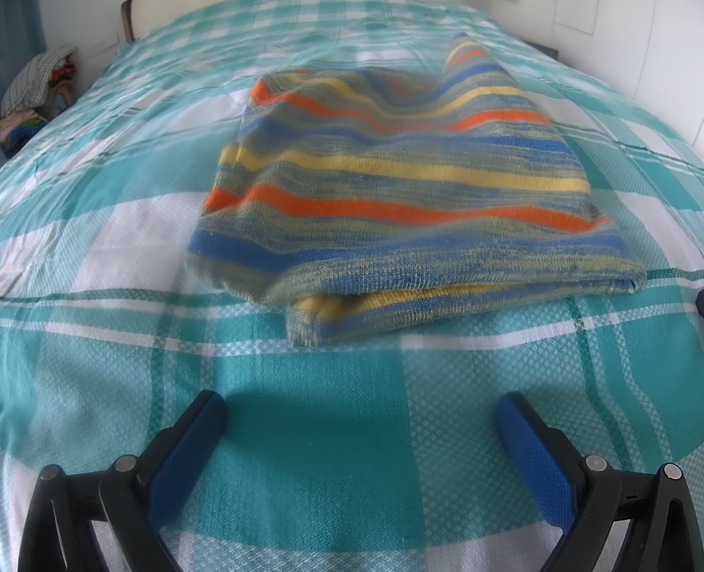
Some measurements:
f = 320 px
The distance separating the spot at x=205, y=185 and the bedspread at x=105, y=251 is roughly 6.8 cm.
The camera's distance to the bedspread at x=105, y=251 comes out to 13.4 cm.
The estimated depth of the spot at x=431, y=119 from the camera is 15.6 cm.
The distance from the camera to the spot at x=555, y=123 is 20.1 cm.
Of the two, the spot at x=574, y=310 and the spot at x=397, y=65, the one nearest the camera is the spot at x=574, y=310.
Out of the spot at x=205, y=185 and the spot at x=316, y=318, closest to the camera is the spot at x=316, y=318.
